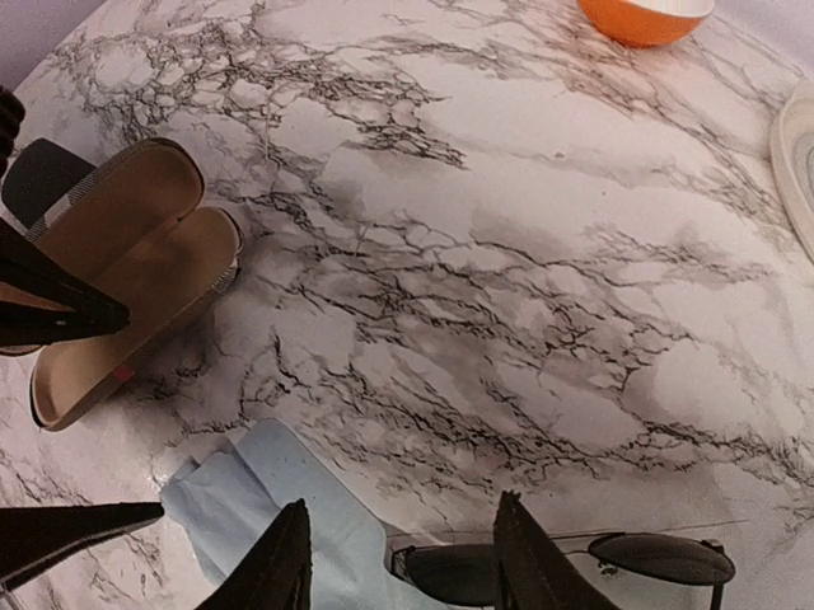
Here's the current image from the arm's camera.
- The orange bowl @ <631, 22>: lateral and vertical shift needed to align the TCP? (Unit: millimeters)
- Right: 158mm / up: 158mm.
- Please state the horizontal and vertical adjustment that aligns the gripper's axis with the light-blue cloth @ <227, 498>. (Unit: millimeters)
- Left: 81mm / down: 76mm.
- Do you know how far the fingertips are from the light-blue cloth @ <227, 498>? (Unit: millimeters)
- Around 127mm.
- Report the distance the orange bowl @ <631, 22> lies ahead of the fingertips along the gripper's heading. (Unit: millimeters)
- Around 221mm.
